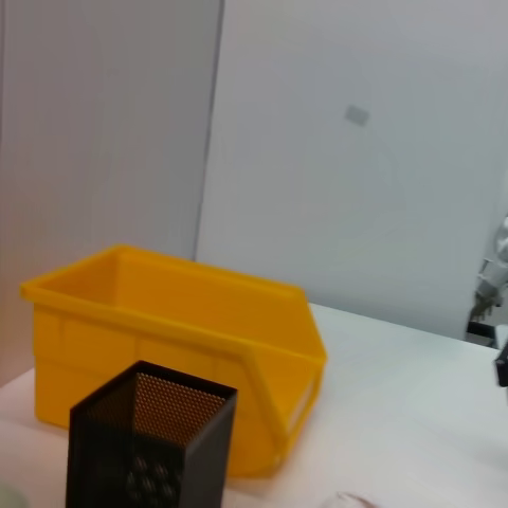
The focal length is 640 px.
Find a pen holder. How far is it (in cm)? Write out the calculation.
Location: (149, 438)
Opposite edges: (68, 432), (230, 440)
Apparent size = sqrt((230 - 68)**2 + (440 - 432)**2) = 162 px
Physical size ~ 9.7 cm
Depth = focal length * physical size / apparent size = 640 * 9.7 / 162 = 38.3 cm
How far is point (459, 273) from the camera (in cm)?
88.9
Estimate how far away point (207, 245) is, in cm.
93.4
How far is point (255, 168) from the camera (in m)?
0.90
